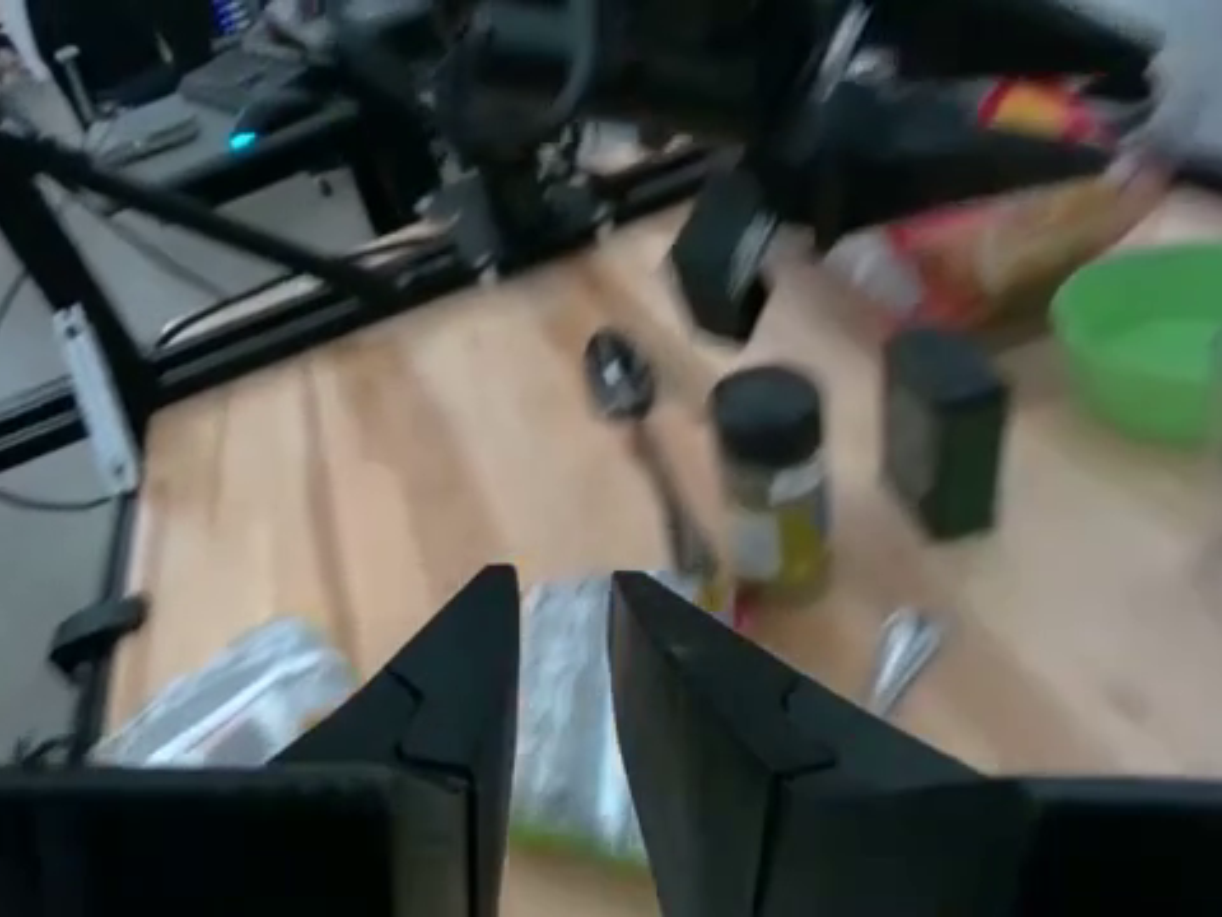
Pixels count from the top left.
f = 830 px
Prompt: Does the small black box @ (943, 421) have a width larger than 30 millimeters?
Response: yes

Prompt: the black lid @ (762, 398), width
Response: 40 millimeters

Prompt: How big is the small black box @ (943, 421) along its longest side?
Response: 91 millimeters

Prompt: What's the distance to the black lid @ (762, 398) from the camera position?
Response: 323 millimeters

